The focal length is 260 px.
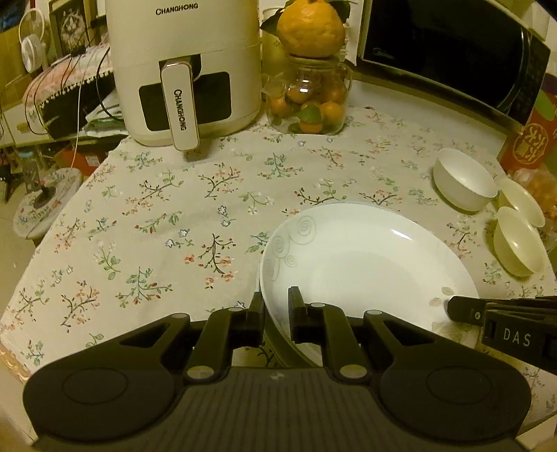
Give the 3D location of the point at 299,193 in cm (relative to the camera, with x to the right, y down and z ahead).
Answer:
(2.7, -5.0, 29.9)

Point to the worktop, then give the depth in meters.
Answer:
(156, 216), 0.272 meters

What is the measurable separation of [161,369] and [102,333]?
7.30 inches

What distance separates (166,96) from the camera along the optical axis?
0.249 m

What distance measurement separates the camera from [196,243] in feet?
0.828

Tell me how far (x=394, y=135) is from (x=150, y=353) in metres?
0.503

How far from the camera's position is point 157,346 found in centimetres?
6.8

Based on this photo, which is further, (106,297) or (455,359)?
(106,297)

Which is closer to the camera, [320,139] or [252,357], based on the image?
[252,357]

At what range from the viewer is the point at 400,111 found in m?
0.488

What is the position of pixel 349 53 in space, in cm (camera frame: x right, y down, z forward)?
(15.3, -38.0, 42.4)

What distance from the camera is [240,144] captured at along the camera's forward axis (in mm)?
354

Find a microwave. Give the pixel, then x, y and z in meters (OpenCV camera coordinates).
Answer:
(449, 52), at (0.335, -0.355, 0.316)

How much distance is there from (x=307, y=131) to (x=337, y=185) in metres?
0.123

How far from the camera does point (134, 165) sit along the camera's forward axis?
33.1 cm

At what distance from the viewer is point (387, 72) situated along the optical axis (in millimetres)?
471

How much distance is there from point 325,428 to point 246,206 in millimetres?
259

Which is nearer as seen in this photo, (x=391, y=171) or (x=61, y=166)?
(x=391, y=171)

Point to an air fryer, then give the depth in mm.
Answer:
(184, 66), 227 mm

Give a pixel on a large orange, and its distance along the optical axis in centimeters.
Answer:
[311, 27], 25.5 centimeters

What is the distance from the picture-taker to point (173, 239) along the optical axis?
25.3 cm

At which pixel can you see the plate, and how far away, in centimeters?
[366, 257], 21.8 centimeters
